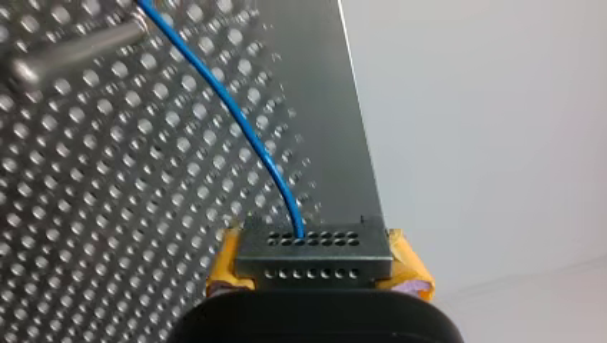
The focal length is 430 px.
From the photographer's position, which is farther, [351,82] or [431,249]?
[431,249]

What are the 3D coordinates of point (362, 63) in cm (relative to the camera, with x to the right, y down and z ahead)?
(4.1, -8.6, 30.7)

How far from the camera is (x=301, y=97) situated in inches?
12.17

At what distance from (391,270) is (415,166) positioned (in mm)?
244

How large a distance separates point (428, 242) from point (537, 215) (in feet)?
0.323

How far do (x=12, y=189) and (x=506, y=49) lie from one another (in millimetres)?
374

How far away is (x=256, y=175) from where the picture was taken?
0.333 metres

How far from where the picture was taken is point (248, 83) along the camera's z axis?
301 millimetres

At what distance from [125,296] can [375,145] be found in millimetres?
243

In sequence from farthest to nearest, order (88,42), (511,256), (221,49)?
(511,256), (221,49), (88,42)

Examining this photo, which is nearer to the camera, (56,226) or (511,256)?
(56,226)

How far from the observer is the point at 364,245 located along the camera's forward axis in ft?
0.381

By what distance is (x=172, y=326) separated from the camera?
38.3cm

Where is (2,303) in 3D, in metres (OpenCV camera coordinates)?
(-0.250, 0.099, 0.354)

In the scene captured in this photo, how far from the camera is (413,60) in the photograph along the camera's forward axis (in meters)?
0.310

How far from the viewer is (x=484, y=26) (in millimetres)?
306

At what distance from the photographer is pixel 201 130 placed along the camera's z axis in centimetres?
31.2
